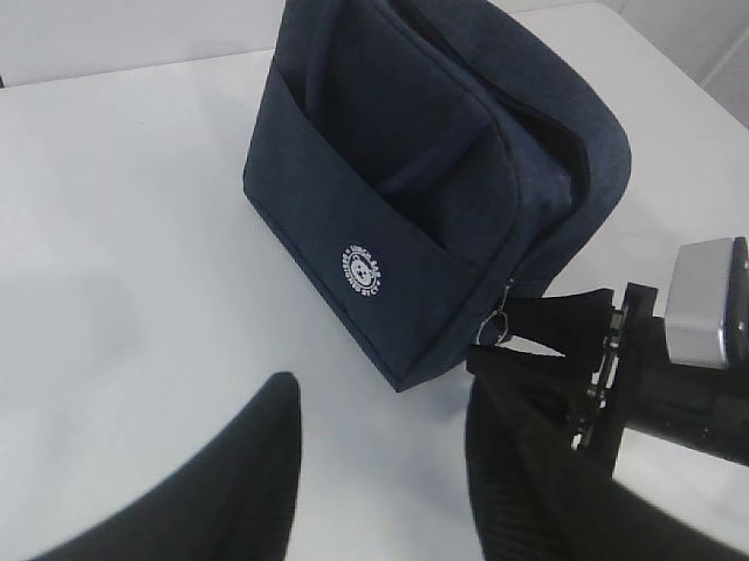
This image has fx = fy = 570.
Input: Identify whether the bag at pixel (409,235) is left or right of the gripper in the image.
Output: right
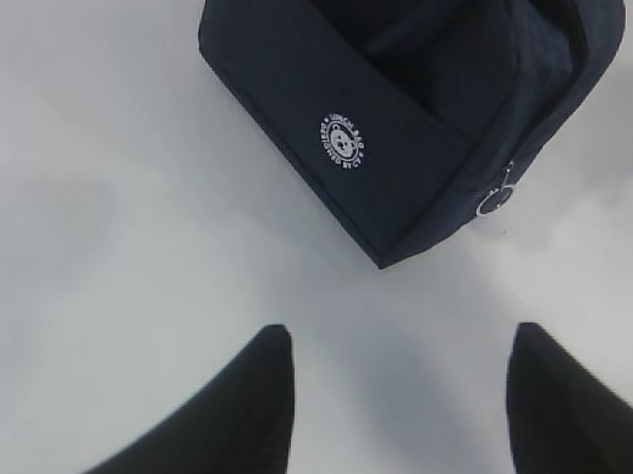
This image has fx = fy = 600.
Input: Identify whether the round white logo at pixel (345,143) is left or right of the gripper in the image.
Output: left
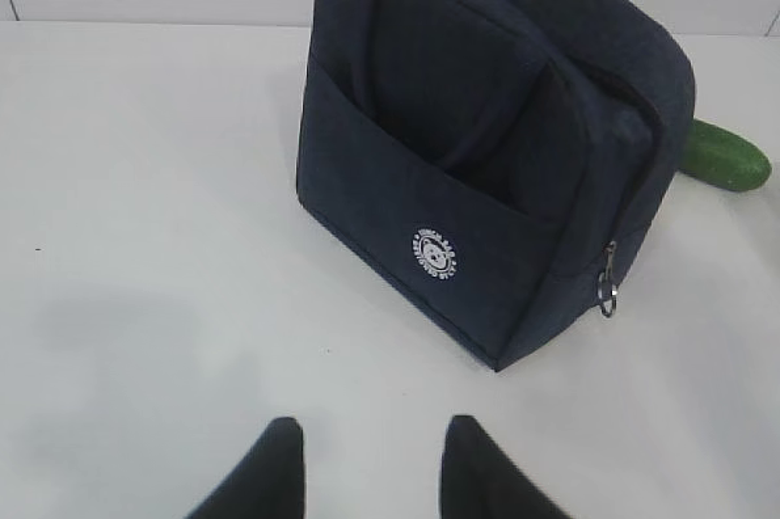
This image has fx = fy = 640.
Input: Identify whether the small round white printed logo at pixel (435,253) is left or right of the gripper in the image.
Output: right
